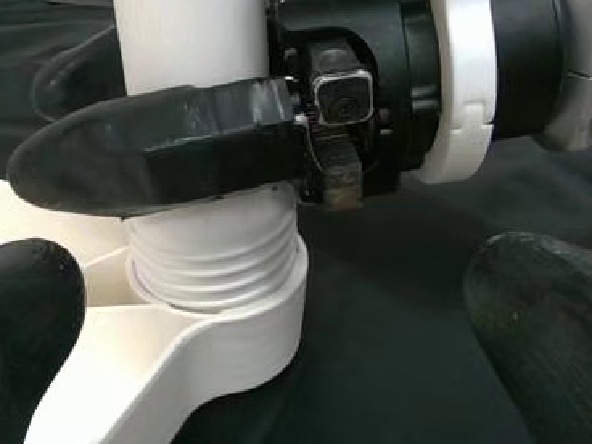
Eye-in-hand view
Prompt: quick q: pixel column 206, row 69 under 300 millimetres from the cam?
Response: Yes

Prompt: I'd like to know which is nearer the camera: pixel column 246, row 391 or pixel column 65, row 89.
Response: Pixel column 65, row 89

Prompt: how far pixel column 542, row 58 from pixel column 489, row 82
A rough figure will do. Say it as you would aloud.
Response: Twenty-two millimetres

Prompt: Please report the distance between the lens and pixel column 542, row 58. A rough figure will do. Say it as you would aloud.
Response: One hundred sixty-seven millimetres

